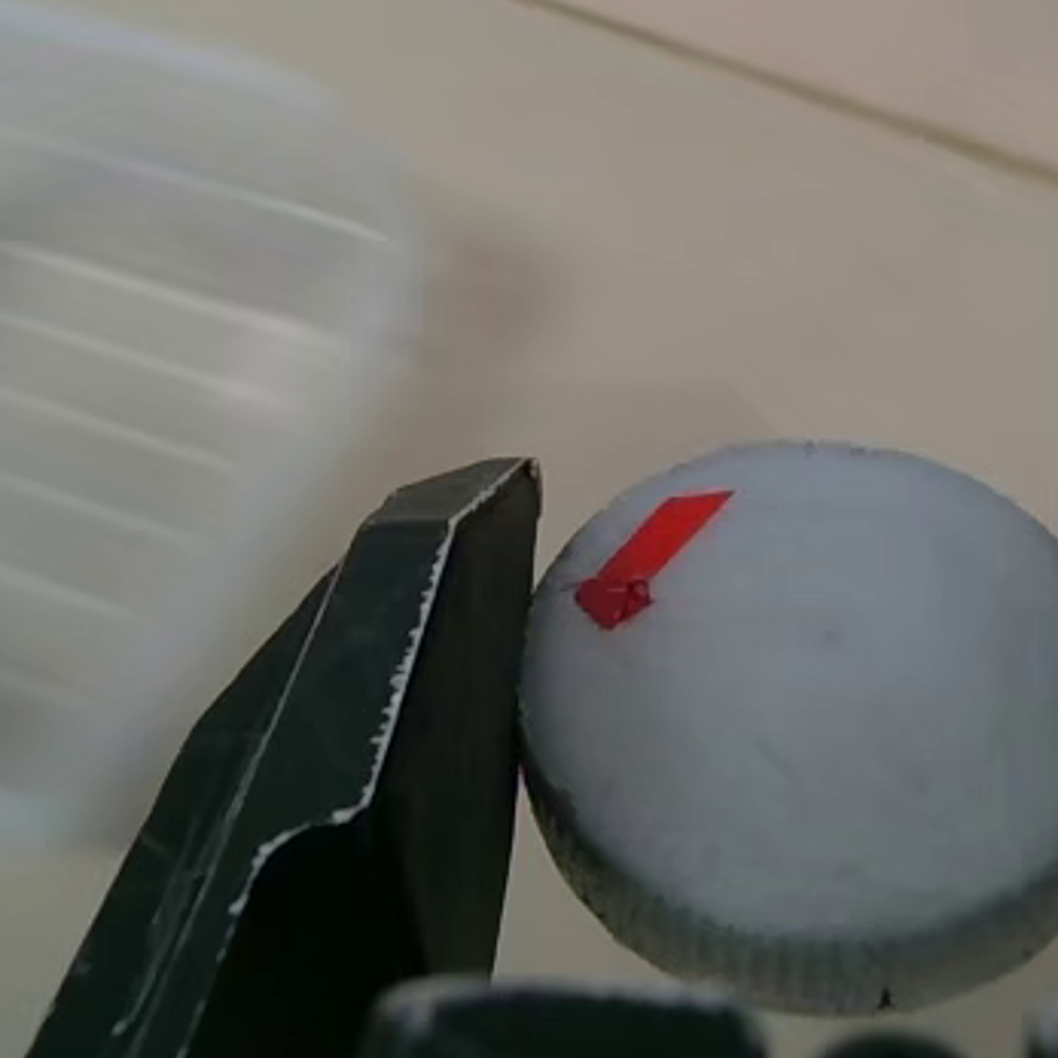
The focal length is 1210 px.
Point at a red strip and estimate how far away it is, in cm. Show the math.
Position in the image: (611, 599)
Endpoints: (594, 617), (714, 491)
Size in pixels = sqrt((714 - 594)^2 + (617 - 491)^2) = 174 px
Actual size: about 1.3 cm
Depth = focal length * actual size / size in pixels = 1210 * 1.3 / 174 = 9.0 cm
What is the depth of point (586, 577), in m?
0.089
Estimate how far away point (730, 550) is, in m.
0.088
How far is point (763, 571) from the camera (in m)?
0.086
